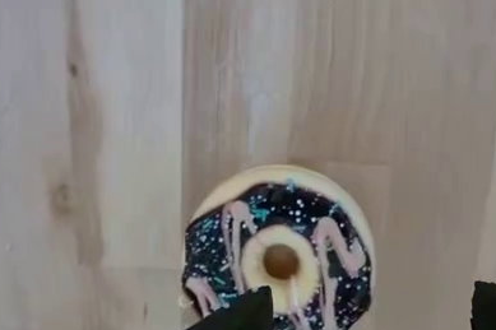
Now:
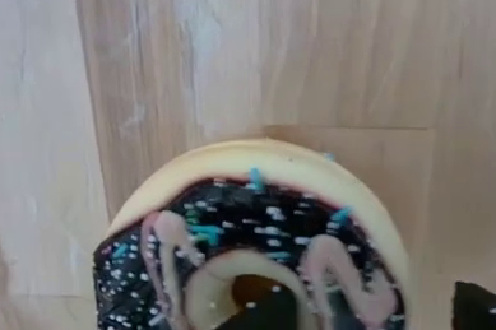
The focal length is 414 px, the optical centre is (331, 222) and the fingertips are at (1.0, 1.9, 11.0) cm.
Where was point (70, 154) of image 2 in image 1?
[162, 171]
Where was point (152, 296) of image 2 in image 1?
[223, 252]
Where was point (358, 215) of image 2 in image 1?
[349, 208]
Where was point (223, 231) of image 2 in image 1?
[270, 213]
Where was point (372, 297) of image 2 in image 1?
[351, 254]
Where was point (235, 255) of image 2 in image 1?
[274, 228]
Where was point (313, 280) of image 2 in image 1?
[318, 244]
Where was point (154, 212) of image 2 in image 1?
[231, 201]
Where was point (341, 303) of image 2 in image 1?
[334, 258]
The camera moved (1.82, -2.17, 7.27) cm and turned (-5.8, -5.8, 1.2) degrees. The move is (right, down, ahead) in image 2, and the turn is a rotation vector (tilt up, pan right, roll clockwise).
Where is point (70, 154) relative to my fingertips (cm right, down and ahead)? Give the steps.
Same point in image 1: (162, 171)
Lens distortion: small
With the camera's turn undone = (162, 171) rotated by (5.8, 5.8, -1.2) degrees = (205, 133)
Disparity in x = 205 − 70 = 135 px
Pixels from centre = 205 − 331 = -126 px
Depth = (focal length × move right − pixels from centre × move ahead) ÷ disparity = (414 × 1.82 − (-126) × 7.27) ÷ 135 = (753.48 − (-916.02)) ÷ 135 = 1669.5 ÷ 135 = 12.4 cm
Right of the camera = (x − centre x) × depth ÷ focal length = (70 − 331) × 12.4 ÷ 414 = -7.8 cm
Down from the camera = (y − centre y) × depth ÷ focal length = (154 − 222) × 12.4 ÷ 414 = -2.0 cm
Offset = (right, down, depth) − fingertips = (-7.8, -2.0, 12.4) − (1.0, 1.9, 11.0) = (-8.8, -3.9, 1.4) cm
Between the fingers? no
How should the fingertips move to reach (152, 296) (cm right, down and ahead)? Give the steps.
Same point in image 1: (223, 252)
Lens distortion: small
With the camera's turn undone = (223, 252) rotated by (5.8, 5.8, -1.2) degrees = (267, 212)
Disparity in x = 267 − 152 = 115 px
Pixels from centre = 267 − 331 = -64 px
Depth = (focal length × move right − pixels from centre × move ahead) ÷ disparity = (414 × 1.82 − (-64) × 7.27) ÷ 115 = (753.48 − (-465.28)) ÷ 115 = 1218.76 ÷ 115 = 10.6 cm
Right of the camera = (x − centre x) × depth ÷ focal length = (152 − 331) × 10.6 ÷ 414 = -4.6 cm
Down from the camera = (y − centre y) × depth ÷ focal length = (296 − 222) × 10.6 ÷ 414 = 1.9 cm
Offset = (right, down, depth) − fingertips = (-4.6, 1.9, 10.6) − (1.0, 1.9, 11.0) = (-5.6, 0.0, -0.4) cm
Between the fingers? no
